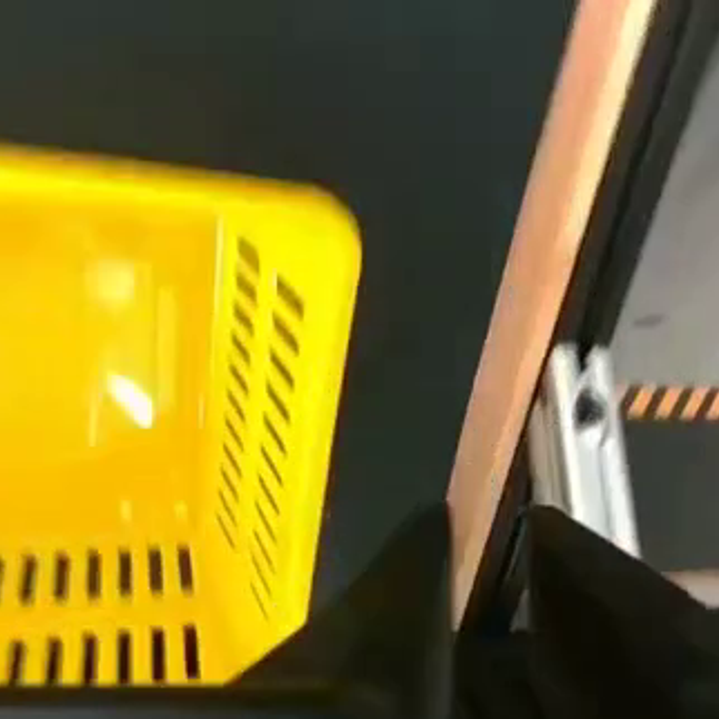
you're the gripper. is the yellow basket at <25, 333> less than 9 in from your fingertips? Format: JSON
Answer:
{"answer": true}
